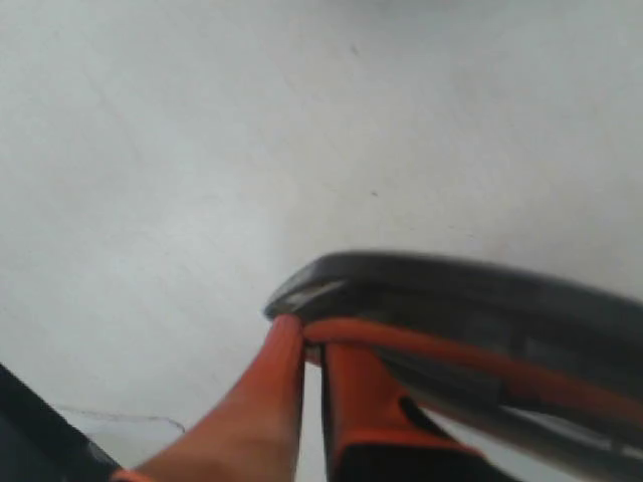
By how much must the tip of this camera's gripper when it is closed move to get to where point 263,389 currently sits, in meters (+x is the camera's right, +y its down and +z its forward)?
(-0.009, -0.004, -0.038)

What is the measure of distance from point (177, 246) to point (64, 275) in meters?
0.059

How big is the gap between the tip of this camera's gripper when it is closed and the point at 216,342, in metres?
0.120

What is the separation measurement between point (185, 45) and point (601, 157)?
0.474ft

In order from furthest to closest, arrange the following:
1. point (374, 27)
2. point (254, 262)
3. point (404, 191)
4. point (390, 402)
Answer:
point (254, 262), point (404, 191), point (374, 27), point (390, 402)

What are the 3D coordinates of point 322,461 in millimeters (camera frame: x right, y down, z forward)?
(1, 126, 260)

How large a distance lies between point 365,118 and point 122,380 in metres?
0.181

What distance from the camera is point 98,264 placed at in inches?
8.56

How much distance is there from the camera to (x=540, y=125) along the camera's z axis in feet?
0.538

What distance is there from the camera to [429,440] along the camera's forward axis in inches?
2.74

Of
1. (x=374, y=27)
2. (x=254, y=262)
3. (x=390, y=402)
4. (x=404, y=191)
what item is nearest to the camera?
(x=390, y=402)

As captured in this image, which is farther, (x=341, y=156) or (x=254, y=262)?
(x=254, y=262)

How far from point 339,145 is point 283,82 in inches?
1.12

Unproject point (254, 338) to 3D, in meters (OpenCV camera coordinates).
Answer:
(-0.029, 0.053, 0.223)

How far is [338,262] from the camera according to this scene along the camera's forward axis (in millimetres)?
188

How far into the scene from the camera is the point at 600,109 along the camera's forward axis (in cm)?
15.9

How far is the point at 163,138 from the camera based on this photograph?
0.185 m

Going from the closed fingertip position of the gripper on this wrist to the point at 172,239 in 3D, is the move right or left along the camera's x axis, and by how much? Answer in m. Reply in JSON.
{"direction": "left", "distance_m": 0.060}

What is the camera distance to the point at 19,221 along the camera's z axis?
0.213 meters

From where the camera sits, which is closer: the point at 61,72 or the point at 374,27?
the point at 374,27

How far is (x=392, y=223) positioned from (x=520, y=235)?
0.152ft

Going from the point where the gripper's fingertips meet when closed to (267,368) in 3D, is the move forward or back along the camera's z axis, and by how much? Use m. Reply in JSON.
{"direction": "back", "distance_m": 0.031}

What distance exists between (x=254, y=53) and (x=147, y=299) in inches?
4.74

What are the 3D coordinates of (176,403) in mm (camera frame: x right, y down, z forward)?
(-72, 92, 252)

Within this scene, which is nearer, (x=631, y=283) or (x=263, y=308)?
(x=631, y=283)

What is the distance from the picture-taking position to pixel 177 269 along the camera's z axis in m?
0.212

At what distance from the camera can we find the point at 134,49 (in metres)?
0.173
